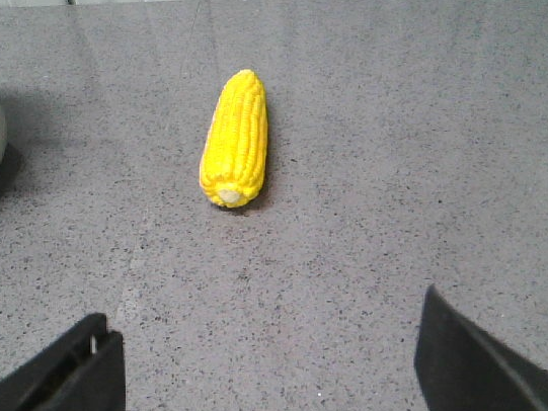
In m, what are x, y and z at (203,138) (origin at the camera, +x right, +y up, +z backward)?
(-0.068, 0.064, -0.475)

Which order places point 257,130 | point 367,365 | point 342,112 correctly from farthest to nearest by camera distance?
point 342,112
point 257,130
point 367,365

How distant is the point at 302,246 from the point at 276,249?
2.0 centimetres

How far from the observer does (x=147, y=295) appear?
34.5 cm

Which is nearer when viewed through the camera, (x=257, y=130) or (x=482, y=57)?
(x=257, y=130)

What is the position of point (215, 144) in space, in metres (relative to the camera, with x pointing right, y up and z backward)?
(-0.047, 0.049, -0.396)

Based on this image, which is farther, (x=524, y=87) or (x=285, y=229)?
(x=524, y=87)

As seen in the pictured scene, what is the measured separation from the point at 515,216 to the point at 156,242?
273mm

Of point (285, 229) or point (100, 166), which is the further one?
point (100, 166)

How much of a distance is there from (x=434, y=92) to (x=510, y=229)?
0.190m

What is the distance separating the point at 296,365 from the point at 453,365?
21.8cm

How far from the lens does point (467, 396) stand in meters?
0.092

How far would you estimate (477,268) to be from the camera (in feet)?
1.156

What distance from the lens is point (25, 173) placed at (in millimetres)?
444

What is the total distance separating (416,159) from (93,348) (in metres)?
0.383

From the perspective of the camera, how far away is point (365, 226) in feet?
1.263

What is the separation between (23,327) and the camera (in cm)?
33.0

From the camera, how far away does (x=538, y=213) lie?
1.274ft

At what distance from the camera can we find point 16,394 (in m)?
0.078

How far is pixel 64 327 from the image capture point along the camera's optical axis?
329 mm

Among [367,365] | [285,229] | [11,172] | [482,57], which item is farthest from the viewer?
[482,57]

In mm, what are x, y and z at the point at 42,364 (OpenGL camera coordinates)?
(-41, -28, -87)

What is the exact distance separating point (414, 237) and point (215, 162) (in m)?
0.160
